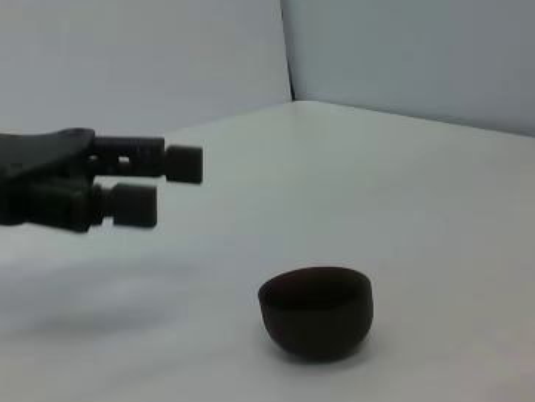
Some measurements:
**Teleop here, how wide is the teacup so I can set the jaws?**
4.8 cm

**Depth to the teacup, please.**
38.2 cm

